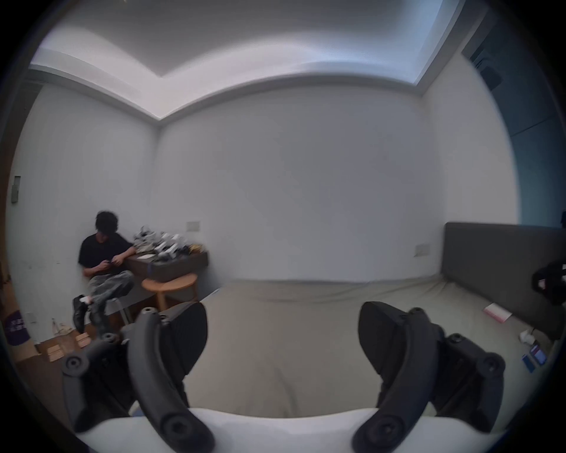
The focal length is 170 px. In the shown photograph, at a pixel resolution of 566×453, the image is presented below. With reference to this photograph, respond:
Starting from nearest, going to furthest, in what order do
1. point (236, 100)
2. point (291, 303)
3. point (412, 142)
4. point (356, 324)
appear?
point (356, 324)
point (291, 303)
point (412, 142)
point (236, 100)

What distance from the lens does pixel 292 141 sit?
1.337 metres

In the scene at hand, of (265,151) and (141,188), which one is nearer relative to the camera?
(265,151)

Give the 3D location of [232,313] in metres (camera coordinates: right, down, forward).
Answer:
(-0.302, 0.516, 0.889)

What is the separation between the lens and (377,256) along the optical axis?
1.253 metres

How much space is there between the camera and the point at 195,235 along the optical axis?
156.9cm

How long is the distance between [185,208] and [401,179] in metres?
2.109

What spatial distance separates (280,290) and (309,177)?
3.061ft

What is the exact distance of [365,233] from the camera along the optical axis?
1266mm

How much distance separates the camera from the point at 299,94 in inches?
50.81

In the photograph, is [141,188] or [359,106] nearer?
[359,106]

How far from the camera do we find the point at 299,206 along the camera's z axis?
1.359 m

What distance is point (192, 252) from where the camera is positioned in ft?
4.675

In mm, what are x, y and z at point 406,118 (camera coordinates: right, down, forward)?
(1193, -1061, 1104)

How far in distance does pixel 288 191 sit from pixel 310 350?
1.142 metres

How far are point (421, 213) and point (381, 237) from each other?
0.471 metres

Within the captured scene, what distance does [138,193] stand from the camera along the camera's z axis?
1.504 m

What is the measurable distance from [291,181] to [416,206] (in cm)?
113.2

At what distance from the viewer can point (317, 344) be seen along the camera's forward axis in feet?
2.032

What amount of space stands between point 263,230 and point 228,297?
0.621 m

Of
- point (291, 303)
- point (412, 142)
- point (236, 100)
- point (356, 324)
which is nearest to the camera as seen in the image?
point (356, 324)

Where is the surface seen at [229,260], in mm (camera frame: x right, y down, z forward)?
(-509, 315, 1505)

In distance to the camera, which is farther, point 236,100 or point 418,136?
point 236,100
